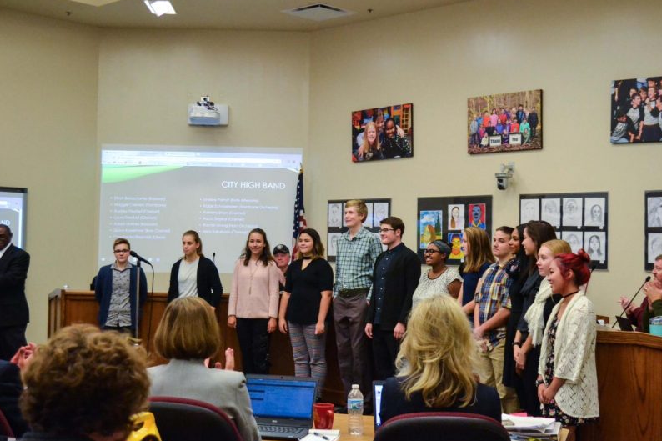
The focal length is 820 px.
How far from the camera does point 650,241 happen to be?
7136 millimetres

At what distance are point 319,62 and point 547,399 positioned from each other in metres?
6.24

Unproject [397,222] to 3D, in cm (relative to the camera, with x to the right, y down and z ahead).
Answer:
(54, 1, 668)

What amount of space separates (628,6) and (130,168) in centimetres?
579

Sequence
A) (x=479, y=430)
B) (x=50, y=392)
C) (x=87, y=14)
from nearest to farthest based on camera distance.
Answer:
1. (x=50, y=392)
2. (x=479, y=430)
3. (x=87, y=14)

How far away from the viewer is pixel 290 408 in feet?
11.6

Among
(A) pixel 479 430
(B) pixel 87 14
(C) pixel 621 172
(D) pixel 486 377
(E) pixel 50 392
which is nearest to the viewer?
(E) pixel 50 392

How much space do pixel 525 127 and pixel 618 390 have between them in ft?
12.9

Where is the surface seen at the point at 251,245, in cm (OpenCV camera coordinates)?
(-73, 23, 753)

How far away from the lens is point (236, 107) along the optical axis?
9.91m

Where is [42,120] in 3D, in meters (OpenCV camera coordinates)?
(-3.39, -1.17, 9.60)

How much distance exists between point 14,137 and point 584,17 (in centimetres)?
629

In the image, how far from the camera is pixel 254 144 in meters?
9.85

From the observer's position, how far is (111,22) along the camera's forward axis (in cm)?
988

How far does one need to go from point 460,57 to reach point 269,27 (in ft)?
8.23

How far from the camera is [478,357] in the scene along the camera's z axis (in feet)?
9.07

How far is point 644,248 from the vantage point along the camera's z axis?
718cm

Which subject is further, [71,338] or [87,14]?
[87,14]

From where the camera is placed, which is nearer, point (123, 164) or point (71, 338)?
point (71, 338)

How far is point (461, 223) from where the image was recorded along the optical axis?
837cm

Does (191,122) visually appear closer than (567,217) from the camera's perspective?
No

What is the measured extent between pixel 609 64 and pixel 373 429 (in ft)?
17.3

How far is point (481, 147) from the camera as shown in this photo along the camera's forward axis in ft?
27.2
